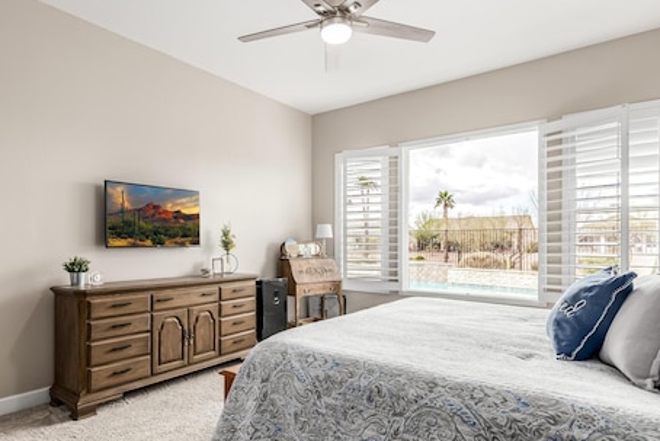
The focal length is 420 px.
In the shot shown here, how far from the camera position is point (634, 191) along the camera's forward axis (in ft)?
12.1

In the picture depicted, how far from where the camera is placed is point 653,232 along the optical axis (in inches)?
143

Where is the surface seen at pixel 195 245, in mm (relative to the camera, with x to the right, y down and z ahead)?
(-1351, 253, 4046)

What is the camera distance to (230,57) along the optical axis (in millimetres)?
4007

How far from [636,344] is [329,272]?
3830 mm

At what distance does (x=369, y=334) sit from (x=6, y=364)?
103 inches

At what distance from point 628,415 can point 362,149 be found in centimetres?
449

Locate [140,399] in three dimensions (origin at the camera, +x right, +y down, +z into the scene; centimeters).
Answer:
(-146, 137, 299)

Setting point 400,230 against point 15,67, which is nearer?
point 15,67

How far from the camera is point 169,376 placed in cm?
320

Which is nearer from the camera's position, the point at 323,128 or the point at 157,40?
the point at 157,40

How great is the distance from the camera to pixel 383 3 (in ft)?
10.6

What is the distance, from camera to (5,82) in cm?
281

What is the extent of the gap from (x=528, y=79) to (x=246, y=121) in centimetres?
292

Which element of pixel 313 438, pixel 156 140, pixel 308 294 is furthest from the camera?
pixel 308 294

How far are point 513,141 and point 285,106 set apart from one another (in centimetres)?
270

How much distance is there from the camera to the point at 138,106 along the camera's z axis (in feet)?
12.0

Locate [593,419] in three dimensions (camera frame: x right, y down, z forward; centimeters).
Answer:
(69, 53, 112)

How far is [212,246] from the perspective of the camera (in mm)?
4326

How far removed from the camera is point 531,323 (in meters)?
2.36

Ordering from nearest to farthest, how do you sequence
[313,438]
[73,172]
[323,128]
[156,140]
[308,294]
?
[313,438]
[73,172]
[156,140]
[308,294]
[323,128]

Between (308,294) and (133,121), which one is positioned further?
(308,294)

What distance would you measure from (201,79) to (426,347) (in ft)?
11.9
